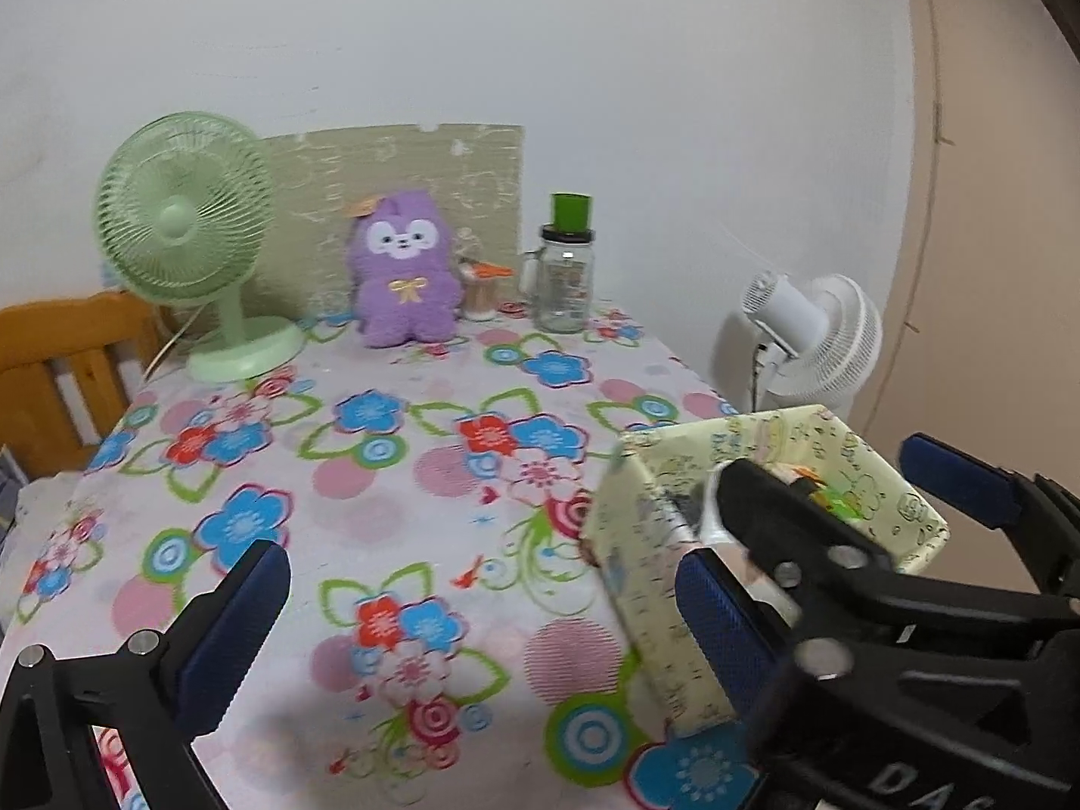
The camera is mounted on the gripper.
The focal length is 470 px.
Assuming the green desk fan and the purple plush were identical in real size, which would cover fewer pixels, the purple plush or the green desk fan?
the purple plush

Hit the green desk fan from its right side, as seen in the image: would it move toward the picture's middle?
no

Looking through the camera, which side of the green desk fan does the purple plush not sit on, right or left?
left

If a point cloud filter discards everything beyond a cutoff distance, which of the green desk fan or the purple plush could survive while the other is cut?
the green desk fan

